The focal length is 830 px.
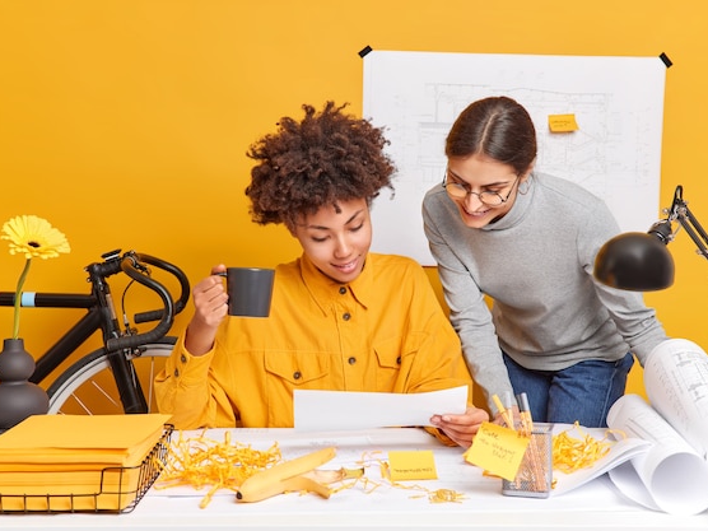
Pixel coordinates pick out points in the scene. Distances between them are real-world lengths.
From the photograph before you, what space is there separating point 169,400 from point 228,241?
1.05m

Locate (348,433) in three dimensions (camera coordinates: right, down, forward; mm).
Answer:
(-11, 328, 1613)

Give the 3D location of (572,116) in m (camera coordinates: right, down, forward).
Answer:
(0.70, -0.47, 2.62)

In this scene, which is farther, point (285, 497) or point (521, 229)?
point (521, 229)

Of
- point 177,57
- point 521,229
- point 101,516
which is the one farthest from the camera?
point 177,57

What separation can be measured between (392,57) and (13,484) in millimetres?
1814

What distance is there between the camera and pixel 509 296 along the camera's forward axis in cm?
205

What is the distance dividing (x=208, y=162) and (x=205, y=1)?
1.61 ft

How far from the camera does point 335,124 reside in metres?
1.84

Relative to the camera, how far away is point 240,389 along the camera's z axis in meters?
1.81

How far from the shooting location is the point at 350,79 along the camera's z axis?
2.59 m

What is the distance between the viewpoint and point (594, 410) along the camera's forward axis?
2.14 m

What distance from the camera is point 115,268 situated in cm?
235

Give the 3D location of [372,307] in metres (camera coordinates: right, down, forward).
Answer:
(0.04, 0.09, 1.86)

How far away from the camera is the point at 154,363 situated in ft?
8.82

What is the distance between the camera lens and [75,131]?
2.60 meters

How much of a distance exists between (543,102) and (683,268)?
719mm

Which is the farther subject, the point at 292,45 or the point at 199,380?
the point at 292,45

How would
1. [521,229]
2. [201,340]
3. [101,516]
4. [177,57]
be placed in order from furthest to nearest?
1. [177,57]
2. [521,229]
3. [201,340]
4. [101,516]

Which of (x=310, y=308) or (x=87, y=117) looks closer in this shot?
(x=310, y=308)

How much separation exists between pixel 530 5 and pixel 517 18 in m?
0.06

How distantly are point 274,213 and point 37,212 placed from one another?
1137 millimetres

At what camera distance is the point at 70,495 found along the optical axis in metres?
1.15
